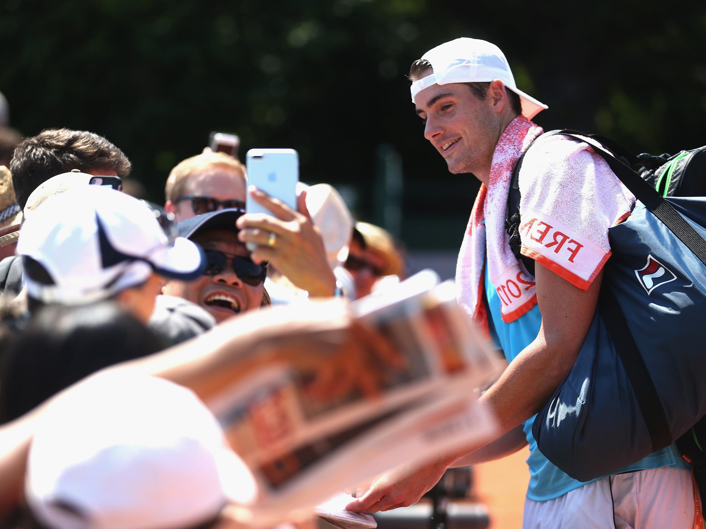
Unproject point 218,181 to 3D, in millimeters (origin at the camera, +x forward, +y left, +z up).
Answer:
(7975, 626, 388)

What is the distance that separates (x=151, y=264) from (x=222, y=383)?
2.81 feet

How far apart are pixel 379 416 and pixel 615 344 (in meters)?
2.25

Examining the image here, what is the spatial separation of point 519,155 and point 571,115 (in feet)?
92.3

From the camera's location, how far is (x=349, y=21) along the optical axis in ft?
107

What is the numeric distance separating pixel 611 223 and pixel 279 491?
2.54m

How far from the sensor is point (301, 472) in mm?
2658

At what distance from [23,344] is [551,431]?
2153 millimetres

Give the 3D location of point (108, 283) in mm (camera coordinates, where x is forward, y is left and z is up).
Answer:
(3416, 489, -38)

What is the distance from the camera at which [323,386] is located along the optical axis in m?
2.66

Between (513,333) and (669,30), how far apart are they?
3001cm

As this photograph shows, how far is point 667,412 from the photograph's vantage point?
4.64 metres

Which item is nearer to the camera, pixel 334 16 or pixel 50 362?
pixel 50 362

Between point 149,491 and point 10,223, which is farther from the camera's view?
point 10,223

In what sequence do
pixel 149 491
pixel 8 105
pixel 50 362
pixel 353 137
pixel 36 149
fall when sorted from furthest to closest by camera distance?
pixel 353 137
pixel 8 105
pixel 36 149
pixel 50 362
pixel 149 491

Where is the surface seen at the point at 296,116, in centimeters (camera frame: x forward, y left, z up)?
(3432, 112, 298)

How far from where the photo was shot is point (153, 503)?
8.34ft

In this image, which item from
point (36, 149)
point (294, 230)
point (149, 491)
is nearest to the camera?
point (149, 491)

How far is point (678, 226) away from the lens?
489cm

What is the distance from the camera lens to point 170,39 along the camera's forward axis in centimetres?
2990

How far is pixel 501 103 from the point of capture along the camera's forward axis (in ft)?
19.2

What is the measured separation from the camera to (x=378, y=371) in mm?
2656

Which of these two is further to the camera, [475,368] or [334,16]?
[334,16]
